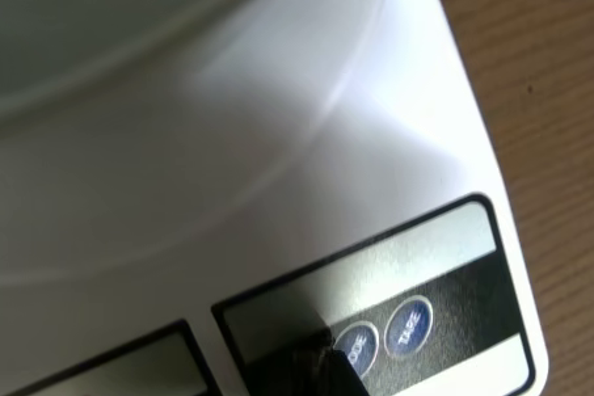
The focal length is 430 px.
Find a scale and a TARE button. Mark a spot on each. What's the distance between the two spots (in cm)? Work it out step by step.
Scale: at (199, 194), depth ≈ 8.8 cm
TARE button: at (407, 331), depth ≈ 10.1 cm
Gap in the image plane ≈ 5.5 cm
Depth gap = 10.1 − 8.8 = 1.3 cm
Distance = √(gap in the image plane² + depth gap²) = √(5.5² + 1.3²) = 5.7 cm
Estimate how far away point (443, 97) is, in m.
0.097
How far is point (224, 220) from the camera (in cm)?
8.9
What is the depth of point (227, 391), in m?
0.093
